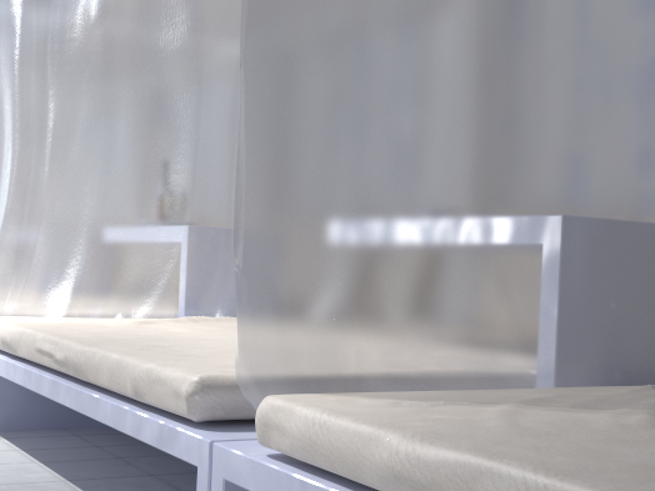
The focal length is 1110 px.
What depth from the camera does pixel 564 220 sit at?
2.32 m

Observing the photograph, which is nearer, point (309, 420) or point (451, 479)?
point (451, 479)

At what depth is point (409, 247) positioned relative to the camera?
6.89 ft

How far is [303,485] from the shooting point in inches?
63.9

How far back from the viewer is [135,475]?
3166mm

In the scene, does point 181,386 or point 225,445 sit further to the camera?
point 181,386

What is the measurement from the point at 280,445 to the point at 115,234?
2.53 meters

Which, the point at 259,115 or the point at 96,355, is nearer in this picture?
the point at 259,115

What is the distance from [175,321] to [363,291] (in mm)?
1682

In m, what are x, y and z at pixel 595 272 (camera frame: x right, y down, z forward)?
(0.57, 0.06, 2.32)

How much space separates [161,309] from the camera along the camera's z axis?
4.19m

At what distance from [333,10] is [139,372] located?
2.74 feet

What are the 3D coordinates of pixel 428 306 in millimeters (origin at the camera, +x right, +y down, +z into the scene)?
(196, 119, 2146)

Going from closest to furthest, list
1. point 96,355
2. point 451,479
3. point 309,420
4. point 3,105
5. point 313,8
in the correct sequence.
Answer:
1. point 451,479
2. point 309,420
3. point 313,8
4. point 96,355
5. point 3,105

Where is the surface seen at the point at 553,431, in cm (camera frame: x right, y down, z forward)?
(30, 25, 144)

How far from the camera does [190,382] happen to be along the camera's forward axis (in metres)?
2.08

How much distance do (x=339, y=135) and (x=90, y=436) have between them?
2.13m

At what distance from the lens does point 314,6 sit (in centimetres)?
202

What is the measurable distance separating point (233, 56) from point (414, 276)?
2462 mm

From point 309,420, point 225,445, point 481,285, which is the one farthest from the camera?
point 481,285

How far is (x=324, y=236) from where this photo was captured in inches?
80.6

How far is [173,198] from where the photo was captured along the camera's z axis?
422cm

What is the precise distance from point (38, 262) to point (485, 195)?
226 cm
